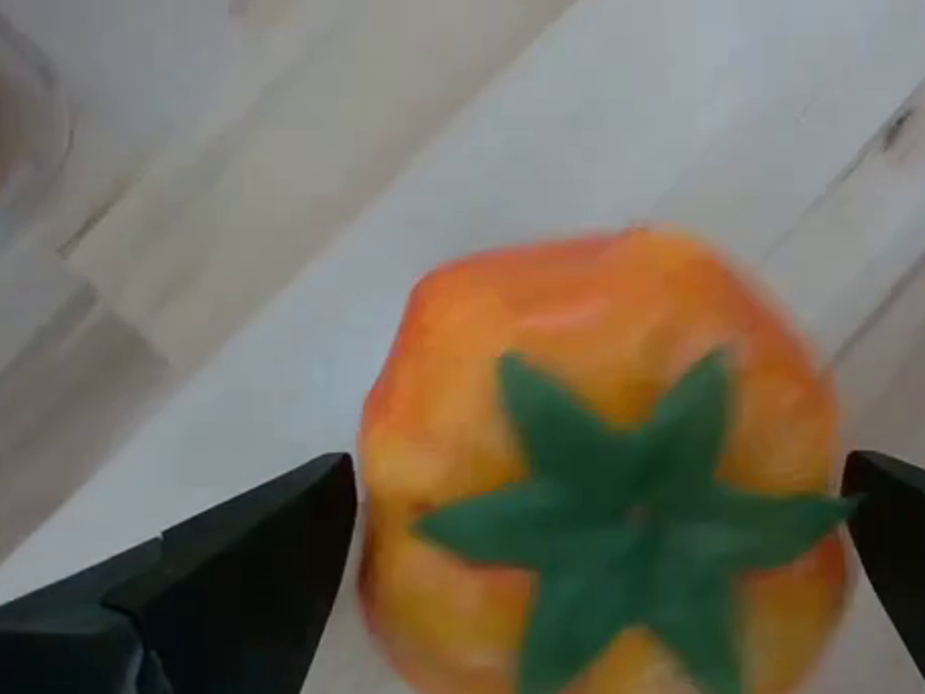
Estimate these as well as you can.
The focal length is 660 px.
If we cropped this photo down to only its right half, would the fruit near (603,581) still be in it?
Yes.
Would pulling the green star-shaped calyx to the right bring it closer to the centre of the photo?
No.
